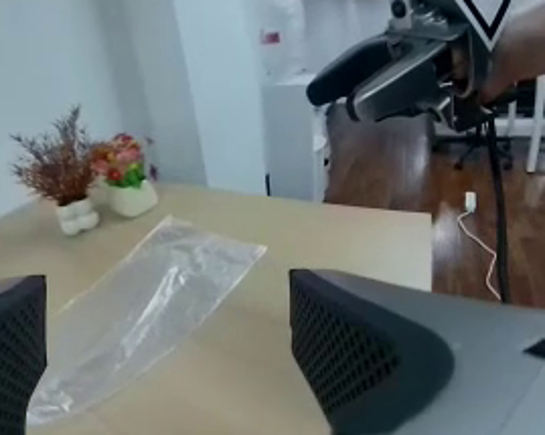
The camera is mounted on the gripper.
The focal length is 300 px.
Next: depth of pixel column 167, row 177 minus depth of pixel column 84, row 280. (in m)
0.814
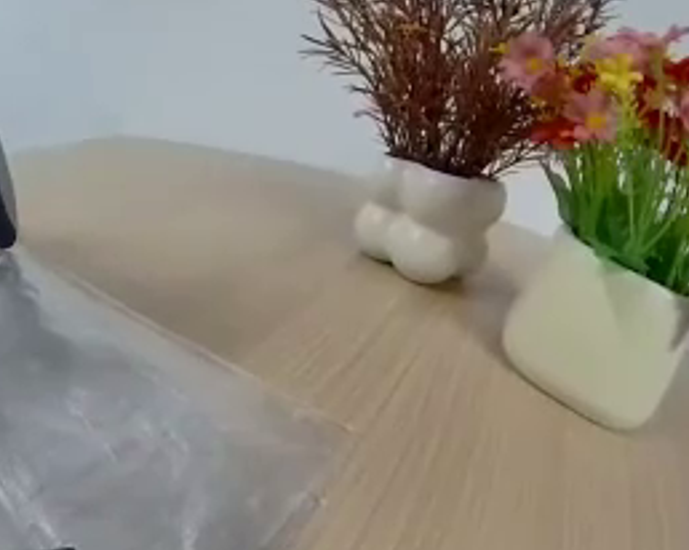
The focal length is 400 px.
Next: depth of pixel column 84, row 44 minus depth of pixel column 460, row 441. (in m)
0.615
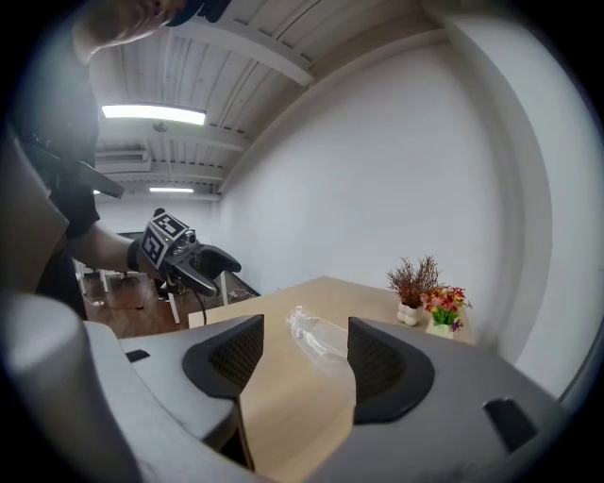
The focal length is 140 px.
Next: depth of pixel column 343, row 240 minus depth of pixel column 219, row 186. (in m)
-2.714
